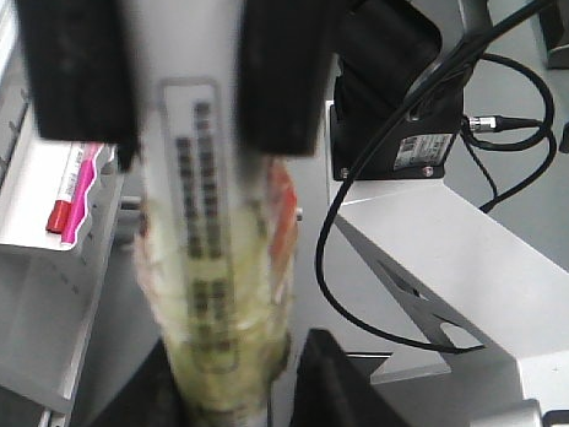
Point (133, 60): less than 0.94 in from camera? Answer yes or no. no
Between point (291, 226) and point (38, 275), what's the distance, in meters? 0.652 m
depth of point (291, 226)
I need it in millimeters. 80 mm
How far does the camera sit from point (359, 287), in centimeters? 131.6 cm
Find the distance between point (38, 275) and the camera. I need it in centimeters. 66.7 cm
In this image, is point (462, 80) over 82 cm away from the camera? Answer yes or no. no
